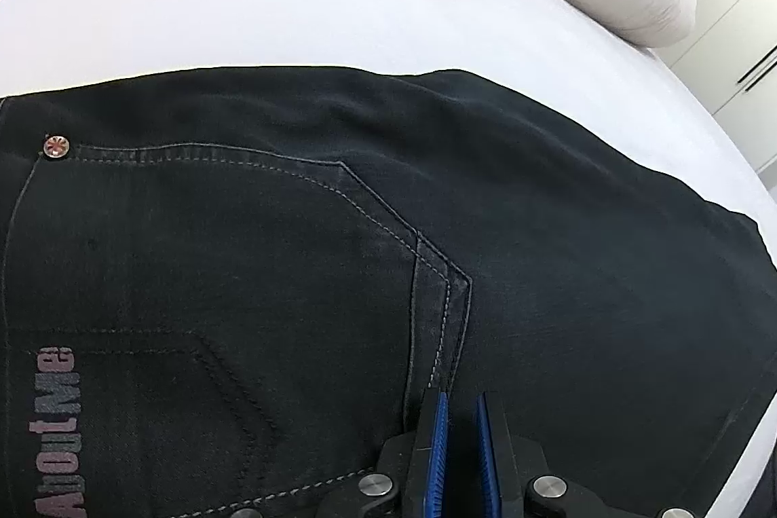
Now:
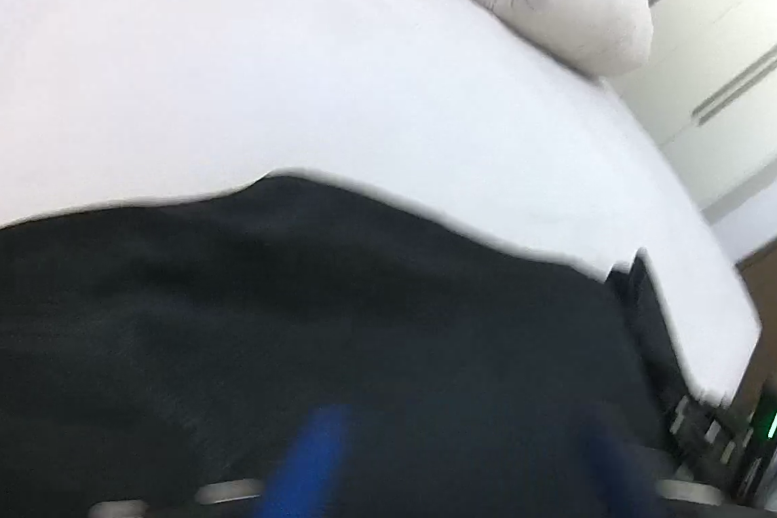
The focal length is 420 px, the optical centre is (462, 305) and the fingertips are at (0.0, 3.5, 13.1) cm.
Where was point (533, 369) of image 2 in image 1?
[669, 254]
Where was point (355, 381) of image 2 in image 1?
[548, 236]
